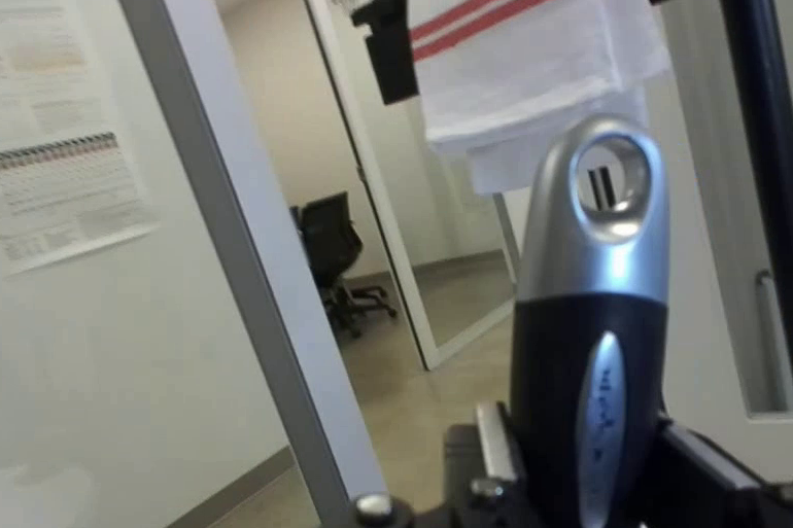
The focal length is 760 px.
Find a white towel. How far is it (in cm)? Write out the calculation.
Position in the image: (533, 62)
Edges: (421, 95), (643, 95)
Apparent span = 643 − 421 = 222 px
True span ≈ 15.4 cm
Distance from the camera = focal length × true span / apparent span = 760 × 15.4 / 222 = 52.7 cm
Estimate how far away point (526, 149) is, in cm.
57.2
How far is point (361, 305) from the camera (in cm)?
487.5
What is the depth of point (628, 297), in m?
0.137
